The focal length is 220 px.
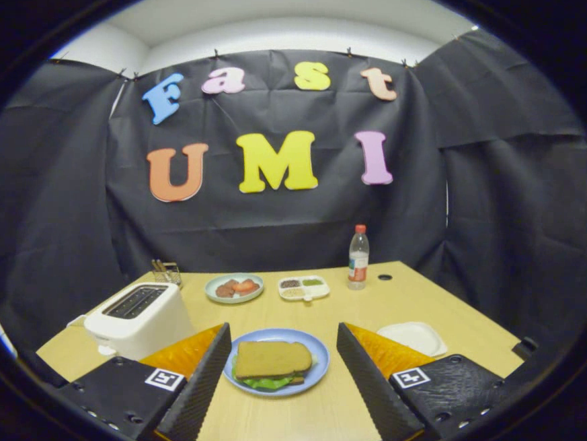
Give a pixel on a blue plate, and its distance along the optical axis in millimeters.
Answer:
[317,358], 315 millimeters

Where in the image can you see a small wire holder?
[166, 272]

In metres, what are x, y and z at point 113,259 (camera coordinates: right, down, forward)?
(-0.904, 0.205, 0.787)

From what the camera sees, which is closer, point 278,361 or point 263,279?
point 278,361

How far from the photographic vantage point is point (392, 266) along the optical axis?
2.750ft

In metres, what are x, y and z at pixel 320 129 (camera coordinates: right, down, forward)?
(0.128, -0.497, 0.941)

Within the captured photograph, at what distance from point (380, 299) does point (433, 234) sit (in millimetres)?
633

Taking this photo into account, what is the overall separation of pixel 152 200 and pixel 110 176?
1.067 feet

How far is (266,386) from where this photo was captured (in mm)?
232

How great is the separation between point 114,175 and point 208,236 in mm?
659

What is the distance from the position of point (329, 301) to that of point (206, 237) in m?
0.624

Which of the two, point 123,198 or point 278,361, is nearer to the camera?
point 278,361

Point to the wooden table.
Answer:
[285, 417]

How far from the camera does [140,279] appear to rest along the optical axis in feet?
2.348

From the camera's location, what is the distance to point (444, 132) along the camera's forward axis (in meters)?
0.828

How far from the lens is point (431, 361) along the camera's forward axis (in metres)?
0.062

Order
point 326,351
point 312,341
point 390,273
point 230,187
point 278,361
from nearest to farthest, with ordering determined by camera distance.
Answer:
point 278,361 < point 326,351 < point 312,341 < point 390,273 < point 230,187

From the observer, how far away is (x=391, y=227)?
995mm

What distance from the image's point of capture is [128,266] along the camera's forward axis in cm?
85.3

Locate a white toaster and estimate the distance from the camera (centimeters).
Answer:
(138, 318), 23.3 centimeters

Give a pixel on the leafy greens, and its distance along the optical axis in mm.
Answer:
[265,382], 236 mm

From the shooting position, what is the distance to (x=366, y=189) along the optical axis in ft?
3.166

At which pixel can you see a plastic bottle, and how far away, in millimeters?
(358, 258), 638 millimeters
